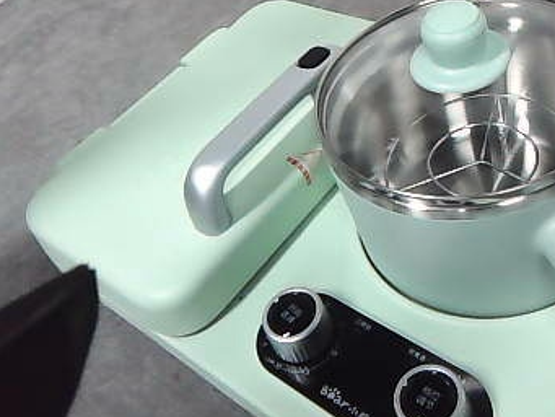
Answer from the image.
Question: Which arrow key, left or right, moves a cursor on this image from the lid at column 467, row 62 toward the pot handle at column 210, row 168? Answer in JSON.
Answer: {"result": "left"}

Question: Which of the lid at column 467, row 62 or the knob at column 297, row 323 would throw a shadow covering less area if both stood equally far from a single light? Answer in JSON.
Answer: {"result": "the knob"}

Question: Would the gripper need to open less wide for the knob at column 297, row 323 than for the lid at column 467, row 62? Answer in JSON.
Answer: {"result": "yes"}

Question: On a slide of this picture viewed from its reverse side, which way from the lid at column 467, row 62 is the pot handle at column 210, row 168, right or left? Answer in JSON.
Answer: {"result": "right"}

